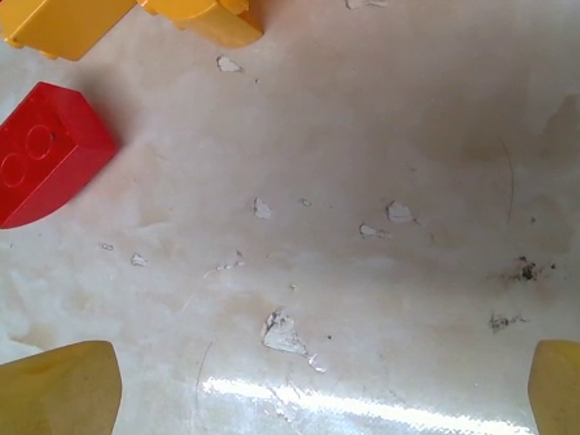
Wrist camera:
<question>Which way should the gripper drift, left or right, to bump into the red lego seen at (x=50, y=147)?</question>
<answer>Left</answer>
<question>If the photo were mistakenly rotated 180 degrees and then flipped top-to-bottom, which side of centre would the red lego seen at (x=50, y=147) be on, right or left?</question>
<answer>Right</answer>
